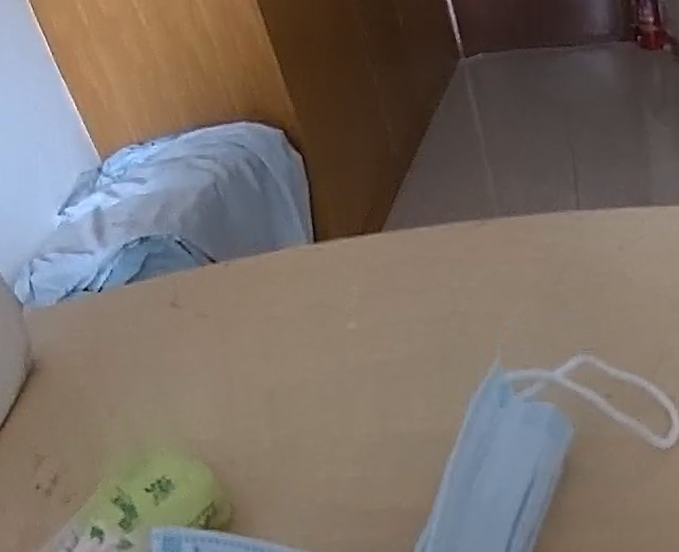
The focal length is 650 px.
<question>Which one is more in the foreground, the spot at pixel (242, 30) or the spot at pixel (411, 326)?</question>
<answer>The spot at pixel (411, 326).</answer>
<question>Compute the norm of the vector from the spot at pixel (242, 30) to the spot at pixel (268, 530). [centimetres] No need to be exact. Say it as you would aloud.</question>
<answer>One hundred forty-two centimetres.</answer>
<question>Measure how far the spot at pixel (674, 22) and the spot at pixel (334, 540) are from each other. [centimetres] No need to be exact. Say it as you would aloud.</question>
<answer>Three hundred forty-six centimetres.</answer>
<question>Which is the far one, the spot at pixel (674, 22) or the spot at pixel (268, 530)?</question>
<answer>The spot at pixel (674, 22).</answer>
<question>Distance of the spot at pixel (497, 63) from the lens, in centimetres? No need to be exact. Say it as you would aloud.</question>
<answer>Three hundred forty-four centimetres.</answer>
<question>Say the depth of the spot at pixel (405, 1). [centimetres] No need to be exact. Say it as you would aloud.</question>
<answer>Two hundred sixty-four centimetres.</answer>
<question>What's the camera depth reading for the spot at pixel (334, 540), in centimetres? No need to be exact. Say it as you would aloud.</question>
<answer>Nineteen centimetres.</answer>
<question>Determine the distance from the spot at pixel (405, 1) to the spot at pixel (411, 326). [centimetres] No need to be exact. Say it as you would aloud.</question>
<answer>Two hundred sixty-eight centimetres.</answer>
